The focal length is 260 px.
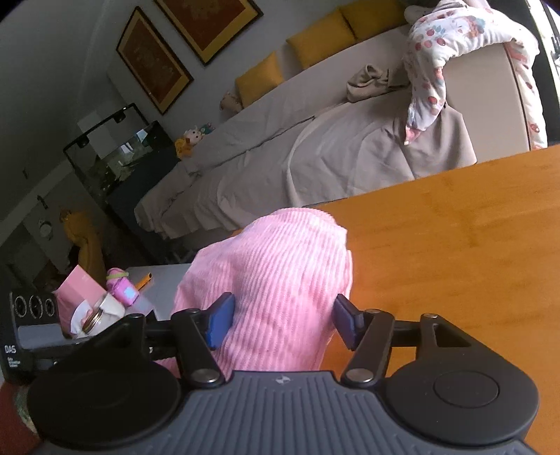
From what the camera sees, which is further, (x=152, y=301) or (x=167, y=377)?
(x=152, y=301)

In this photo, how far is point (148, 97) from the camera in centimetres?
223.6

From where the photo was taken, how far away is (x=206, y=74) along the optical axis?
70.14 inches

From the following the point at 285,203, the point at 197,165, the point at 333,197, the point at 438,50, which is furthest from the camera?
the point at 197,165

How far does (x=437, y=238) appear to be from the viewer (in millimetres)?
181

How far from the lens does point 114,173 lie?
235.3 cm

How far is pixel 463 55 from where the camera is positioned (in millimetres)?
398

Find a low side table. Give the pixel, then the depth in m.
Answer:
[165,284], 0.810 m

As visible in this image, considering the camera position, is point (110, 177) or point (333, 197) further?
point (110, 177)

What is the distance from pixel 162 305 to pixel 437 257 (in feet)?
2.380

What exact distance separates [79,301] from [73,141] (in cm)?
210.0

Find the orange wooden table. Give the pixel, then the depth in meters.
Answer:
[455,238], 0.169 meters

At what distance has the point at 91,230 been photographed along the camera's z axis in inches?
73.51

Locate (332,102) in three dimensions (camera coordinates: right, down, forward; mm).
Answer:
(267, -735, 1265)

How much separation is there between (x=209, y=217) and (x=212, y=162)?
2.611 feet

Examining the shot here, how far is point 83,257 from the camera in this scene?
176.3cm

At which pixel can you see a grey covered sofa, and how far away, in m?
[315,139], 0.939 m

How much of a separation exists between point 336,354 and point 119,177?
9.442 ft

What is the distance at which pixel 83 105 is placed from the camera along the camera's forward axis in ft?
8.726

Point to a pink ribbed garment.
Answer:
(276, 276)

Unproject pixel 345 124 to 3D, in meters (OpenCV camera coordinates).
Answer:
(0.229, -0.420, 0.881)

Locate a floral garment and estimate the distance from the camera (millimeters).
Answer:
[455, 46], 381 millimeters
